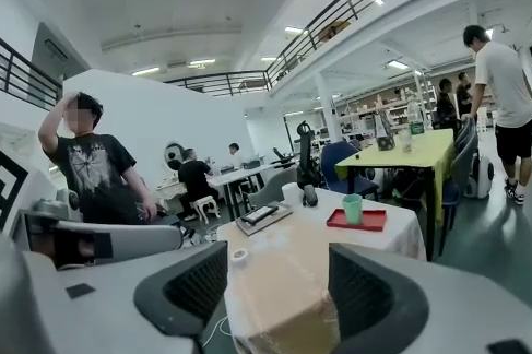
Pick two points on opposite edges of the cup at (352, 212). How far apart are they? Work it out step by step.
True span ≈ 10.2 cm
Edge pixels: (352, 193), (352, 224)
Apparent span = 224 - 193 = 31 px
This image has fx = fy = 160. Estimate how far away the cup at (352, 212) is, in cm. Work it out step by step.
Depth = focal length * true span / apparent span = 160 * 10.2 / 31 = 52.6 cm
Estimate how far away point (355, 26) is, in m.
2.394
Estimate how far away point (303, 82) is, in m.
4.167
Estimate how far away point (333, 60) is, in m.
3.157
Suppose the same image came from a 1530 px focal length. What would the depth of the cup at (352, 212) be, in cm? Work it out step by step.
Depth = focal length * true span / apparent span = 1530 * 10.2 / 31 = 503.4 cm
